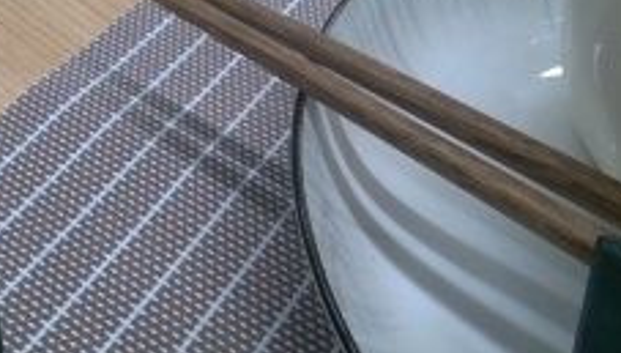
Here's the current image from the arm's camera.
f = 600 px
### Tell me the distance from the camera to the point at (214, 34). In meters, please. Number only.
0.127

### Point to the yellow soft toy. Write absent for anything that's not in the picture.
absent

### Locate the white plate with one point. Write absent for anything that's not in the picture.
(365, 305)

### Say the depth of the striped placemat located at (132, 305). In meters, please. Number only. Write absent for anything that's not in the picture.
0.120

